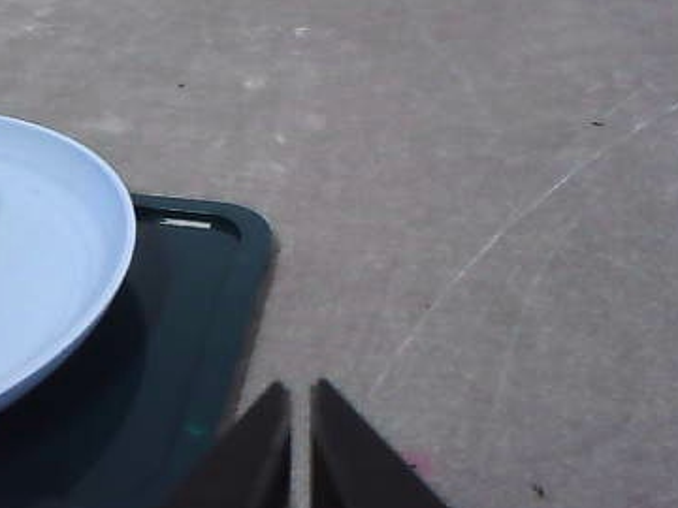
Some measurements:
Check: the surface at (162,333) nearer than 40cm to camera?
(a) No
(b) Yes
b
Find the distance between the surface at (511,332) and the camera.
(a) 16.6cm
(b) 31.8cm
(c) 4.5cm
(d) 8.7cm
b
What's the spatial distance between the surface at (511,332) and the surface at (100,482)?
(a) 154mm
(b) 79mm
a
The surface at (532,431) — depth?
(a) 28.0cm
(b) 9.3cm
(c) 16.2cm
a
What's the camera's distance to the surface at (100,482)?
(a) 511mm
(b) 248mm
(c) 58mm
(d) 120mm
b
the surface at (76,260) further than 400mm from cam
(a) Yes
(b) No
b
